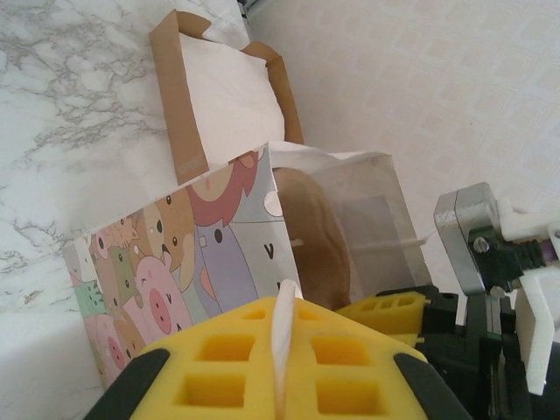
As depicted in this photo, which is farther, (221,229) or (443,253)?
(443,253)

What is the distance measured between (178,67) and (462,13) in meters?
0.398

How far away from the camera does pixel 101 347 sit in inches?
11.31

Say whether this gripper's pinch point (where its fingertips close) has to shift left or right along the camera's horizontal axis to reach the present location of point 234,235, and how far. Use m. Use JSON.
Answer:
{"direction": "left", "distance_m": 0.021}

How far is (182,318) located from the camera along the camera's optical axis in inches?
7.89

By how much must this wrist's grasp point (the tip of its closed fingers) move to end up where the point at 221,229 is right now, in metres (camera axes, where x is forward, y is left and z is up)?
(0.067, 0.028, 0.020)

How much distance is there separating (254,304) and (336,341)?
2.3cm

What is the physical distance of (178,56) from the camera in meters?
0.391

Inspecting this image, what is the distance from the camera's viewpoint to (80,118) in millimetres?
342

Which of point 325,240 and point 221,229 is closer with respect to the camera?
point 221,229

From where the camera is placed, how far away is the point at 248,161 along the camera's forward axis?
0.145 m

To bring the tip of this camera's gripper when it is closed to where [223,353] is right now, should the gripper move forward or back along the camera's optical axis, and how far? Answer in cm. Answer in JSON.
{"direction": "back", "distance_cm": 2.4}

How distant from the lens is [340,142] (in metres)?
0.618

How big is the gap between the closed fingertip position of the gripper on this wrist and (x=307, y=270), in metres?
0.138

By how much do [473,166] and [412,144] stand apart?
0.095 metres

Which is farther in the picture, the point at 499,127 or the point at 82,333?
the point at 499,127

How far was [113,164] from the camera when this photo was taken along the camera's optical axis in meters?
0.357

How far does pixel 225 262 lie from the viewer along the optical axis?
163mm

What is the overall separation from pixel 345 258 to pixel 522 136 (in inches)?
15.51

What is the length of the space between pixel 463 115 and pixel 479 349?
1.450 ft

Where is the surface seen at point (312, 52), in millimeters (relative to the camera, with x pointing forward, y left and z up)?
(616, -61, 282)

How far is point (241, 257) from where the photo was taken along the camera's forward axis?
15.5 cm

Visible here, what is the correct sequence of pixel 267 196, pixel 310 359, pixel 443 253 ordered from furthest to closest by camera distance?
1. pixel 443 253
2. pixel 267 196
3. pixel 310 359

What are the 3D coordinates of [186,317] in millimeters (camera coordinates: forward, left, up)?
(197, 53, -63)

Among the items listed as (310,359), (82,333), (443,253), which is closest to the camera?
(310,359)

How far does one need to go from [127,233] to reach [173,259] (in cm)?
5.8

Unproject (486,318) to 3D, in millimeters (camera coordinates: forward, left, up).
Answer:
(165, -101, -53)
